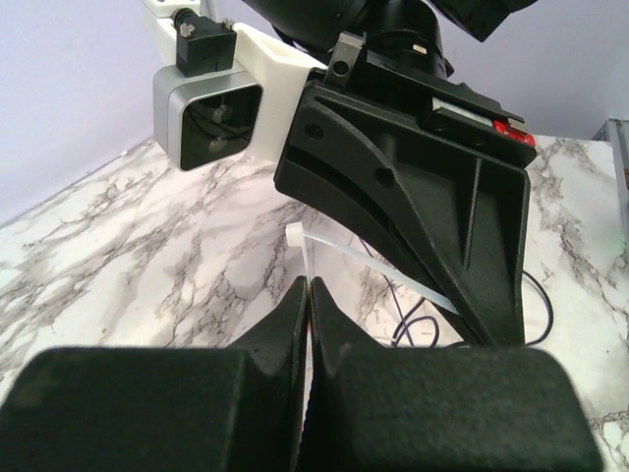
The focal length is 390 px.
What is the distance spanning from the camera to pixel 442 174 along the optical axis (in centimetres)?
16.5

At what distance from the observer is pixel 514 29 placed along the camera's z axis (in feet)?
1.856

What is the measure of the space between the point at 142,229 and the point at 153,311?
0.479ft

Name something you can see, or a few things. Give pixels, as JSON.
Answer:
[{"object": "strip", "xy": [309, 275]}]

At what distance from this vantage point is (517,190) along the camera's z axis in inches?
6.35

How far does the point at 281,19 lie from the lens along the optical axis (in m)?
0.206

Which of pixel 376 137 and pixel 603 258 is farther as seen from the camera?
pixel 603 258

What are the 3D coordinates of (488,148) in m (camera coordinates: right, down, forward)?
(0.073, -0.037, 0.160)

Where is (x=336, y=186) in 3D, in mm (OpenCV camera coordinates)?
(10, -22, 165)

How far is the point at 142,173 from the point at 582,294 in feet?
1.917

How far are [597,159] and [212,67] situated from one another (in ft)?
1.747

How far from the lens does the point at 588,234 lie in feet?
1.288

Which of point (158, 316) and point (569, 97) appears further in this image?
point (569, 97)

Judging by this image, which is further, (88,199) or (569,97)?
(569,97)

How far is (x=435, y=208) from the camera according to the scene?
0.509 feet

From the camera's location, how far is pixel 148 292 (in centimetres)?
39.2

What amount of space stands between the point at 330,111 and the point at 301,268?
0.264 meters

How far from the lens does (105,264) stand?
43.3 cm
